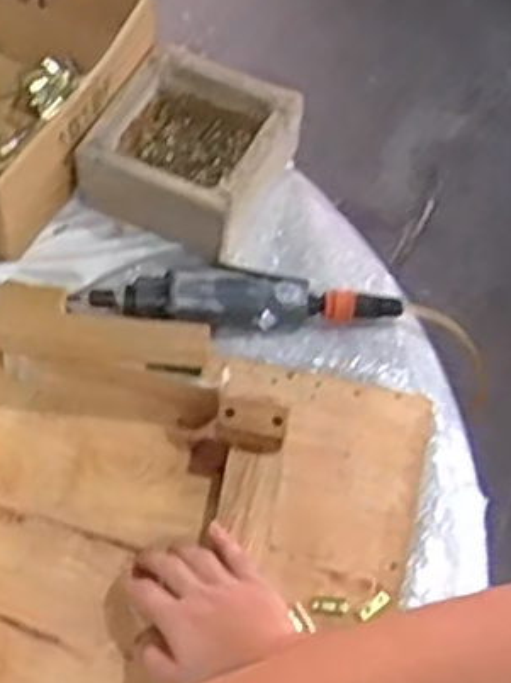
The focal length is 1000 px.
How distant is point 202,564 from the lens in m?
0.76

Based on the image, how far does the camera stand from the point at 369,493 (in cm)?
84.5

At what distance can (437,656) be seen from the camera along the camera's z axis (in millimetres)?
233

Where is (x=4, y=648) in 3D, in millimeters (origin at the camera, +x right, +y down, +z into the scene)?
(-201, 245, 766)

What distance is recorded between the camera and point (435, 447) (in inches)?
34.85

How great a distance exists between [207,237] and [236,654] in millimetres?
426

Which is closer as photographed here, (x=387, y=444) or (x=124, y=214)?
(x=387, y=444)

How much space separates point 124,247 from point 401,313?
0.28 metres

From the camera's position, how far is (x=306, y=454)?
848 millimetres

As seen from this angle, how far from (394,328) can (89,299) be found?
0.29 metres

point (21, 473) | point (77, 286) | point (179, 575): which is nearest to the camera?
point (179, 575)

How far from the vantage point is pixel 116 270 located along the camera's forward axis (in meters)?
0.98

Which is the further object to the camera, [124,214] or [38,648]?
[124,214]

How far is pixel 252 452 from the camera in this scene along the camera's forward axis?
82.6 cm

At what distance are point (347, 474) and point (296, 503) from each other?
0.05m

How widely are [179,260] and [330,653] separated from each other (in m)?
0.76

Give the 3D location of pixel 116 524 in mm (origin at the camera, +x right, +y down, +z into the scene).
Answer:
(-118, 154, 829)

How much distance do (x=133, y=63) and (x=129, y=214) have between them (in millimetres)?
144

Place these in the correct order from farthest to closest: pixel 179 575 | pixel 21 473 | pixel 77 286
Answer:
pixel 77 286
pixel 21 473
pixel 179 575

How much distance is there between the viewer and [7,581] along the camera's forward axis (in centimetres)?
79.3

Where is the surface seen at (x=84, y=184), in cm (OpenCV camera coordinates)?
(-16.8, -15.2, 99.2)

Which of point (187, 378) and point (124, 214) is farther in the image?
point (124, 214)

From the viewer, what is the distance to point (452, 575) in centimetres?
83.3
